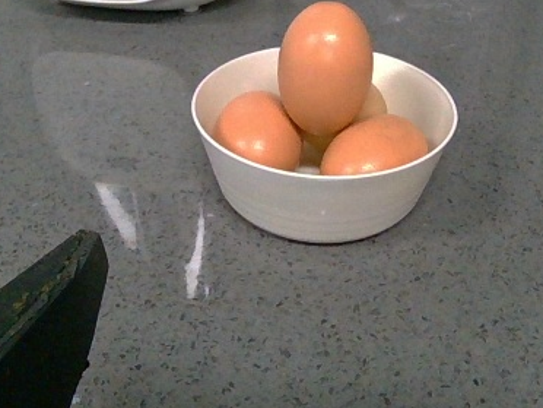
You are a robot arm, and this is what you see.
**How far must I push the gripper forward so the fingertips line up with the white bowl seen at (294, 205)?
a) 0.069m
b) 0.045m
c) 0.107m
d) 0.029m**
c) 0.107m

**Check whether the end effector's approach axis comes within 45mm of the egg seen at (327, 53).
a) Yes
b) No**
a) Yes

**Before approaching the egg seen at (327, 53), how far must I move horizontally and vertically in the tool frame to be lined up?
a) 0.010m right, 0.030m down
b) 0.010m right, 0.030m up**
a) 0.010m right, 0.030m down

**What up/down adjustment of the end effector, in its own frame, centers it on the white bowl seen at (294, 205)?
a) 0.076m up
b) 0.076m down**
b) 0.076m down

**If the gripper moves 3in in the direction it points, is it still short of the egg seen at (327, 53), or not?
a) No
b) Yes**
b) Yes

